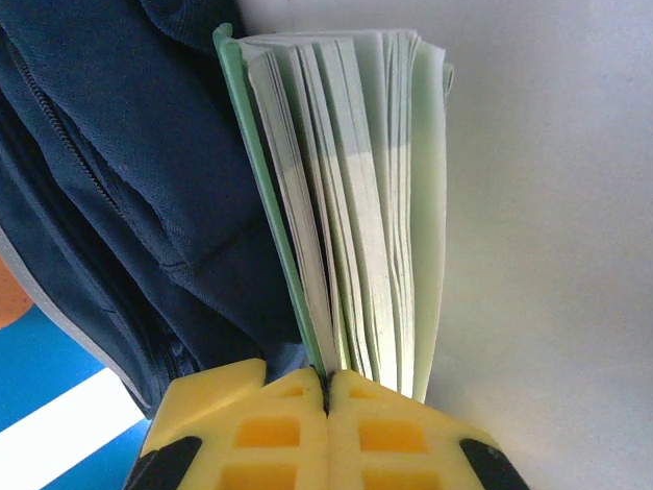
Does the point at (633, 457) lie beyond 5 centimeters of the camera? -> yes
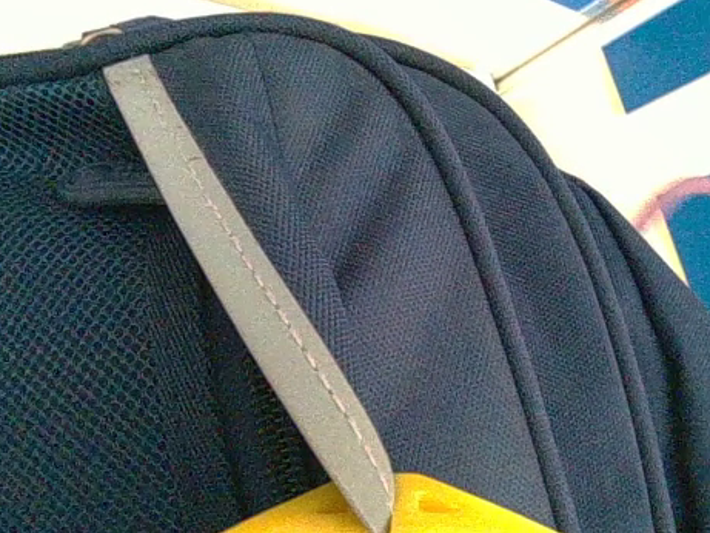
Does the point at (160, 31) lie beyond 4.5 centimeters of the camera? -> yes
